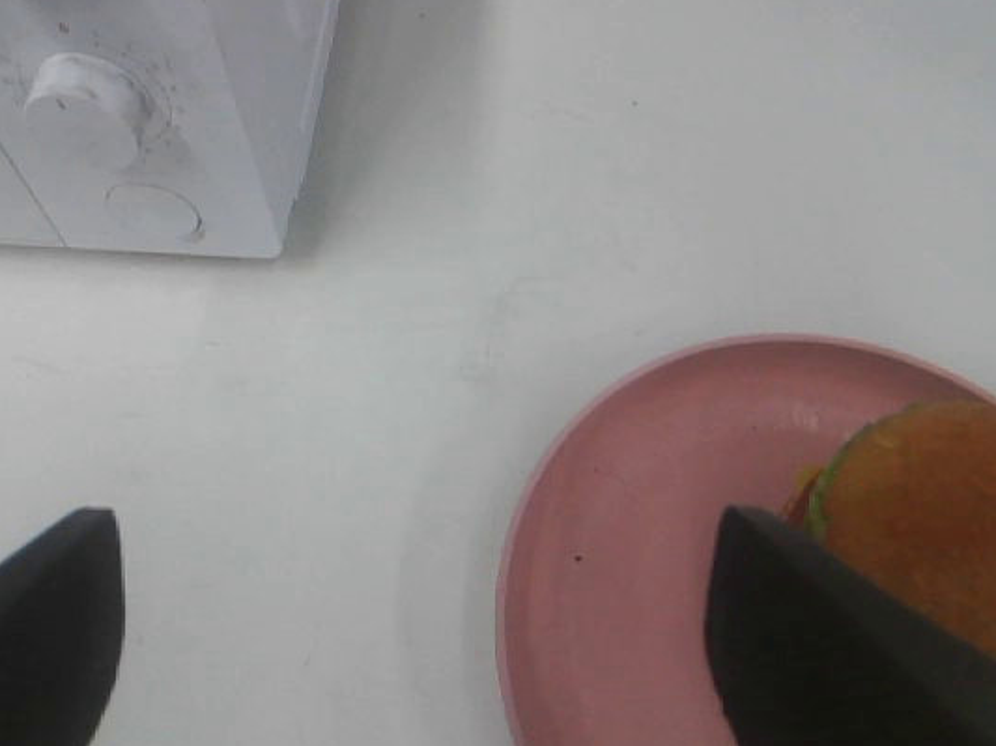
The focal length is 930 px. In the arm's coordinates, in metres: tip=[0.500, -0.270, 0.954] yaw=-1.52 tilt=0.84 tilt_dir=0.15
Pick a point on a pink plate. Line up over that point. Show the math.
Pink plate: at (621, 730)
Where the gripper would land: (468, 717)
Gap right in the image ≈ 0.049 m
Gap up in the image ≈ -0.003 m
Image right, in the arm's axes = (cos(yaw), sin(yaw)) = (cos(-1.52), sin(-1.52)) = (0.051, -0.999)
Image up, in the arm's axes = (-sin(yaw), cos(yaw)) = (0.999, 0.051)
Move = gap right × image right + gap up × image up = 0.049 × (0.051, -0.999) + (-0.003) × (0.999, 0.051) = (0.000, -0.049) m
New position = tip + move = (0.500, -0.270) + (0.000, -0.049) = (0.500, -0.319) m
Distance to move = √(0.000² + (-0.049)²) = 0.049 m
Lined up before moving (within 0.02 m)? 0.049 ≥ 0.02, so no
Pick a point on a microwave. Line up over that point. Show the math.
Microwave: at (101, 85)
Where the gripper would land: (468, 717)
Gap right in the image ≈ -0.105 m
Gap up in the image ≈ 0.175 m
Image right, in the arm's axes = (cos(yaw), sin(yaw)) = (cos(-1.52), sin(-1.52)) = (0.051, -0.999)
Image up, in the arm's axes = (-sin(yaw), cos(yaw)) = (0.999, 0.051)
Move = gap right × image right + gap up × image up = -0.105 × (0.051, -0.999) + 0.175 × (0.999, 0.051) = (0.169, 0.114) m
New position = tip + move = (0.500, -0.270) + (0.169, 0.114) = (0.669, -0.156) m
Distance to move = √(0.169² + 0.114²) = 0.204 m
Lined up before moving (within 0.02 m)? 0.204 ≥ 0.02, so no
